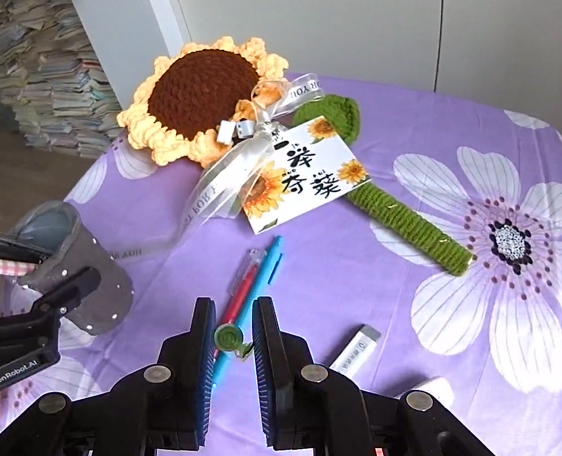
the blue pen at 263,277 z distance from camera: 26.9cm
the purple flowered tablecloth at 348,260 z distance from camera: 27.9cm
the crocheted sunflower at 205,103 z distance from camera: 33.5cm
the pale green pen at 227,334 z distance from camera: 11.7cm
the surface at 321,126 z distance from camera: 32.2cm
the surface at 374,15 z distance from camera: 51.8cm
